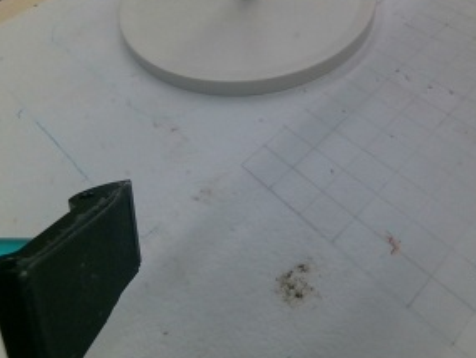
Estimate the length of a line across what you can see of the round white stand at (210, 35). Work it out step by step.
True size ≈ 18.6 cm
Edge pixels: (124, 35), (364, 35)
Size in the image = 364 - 124 = 240 px
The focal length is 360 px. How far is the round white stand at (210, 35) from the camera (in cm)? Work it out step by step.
Depth = focal length × true size / size in the image = 360 × 18.6 / 240 = 27.9 cm
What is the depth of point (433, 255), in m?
0.190
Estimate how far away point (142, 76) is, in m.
0.272
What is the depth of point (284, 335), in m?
0.174
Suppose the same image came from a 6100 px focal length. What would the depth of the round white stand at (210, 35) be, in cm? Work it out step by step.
Depth = focal length × true size / size in the image = 6100 × 18.6 / 240 = 472.8 cm
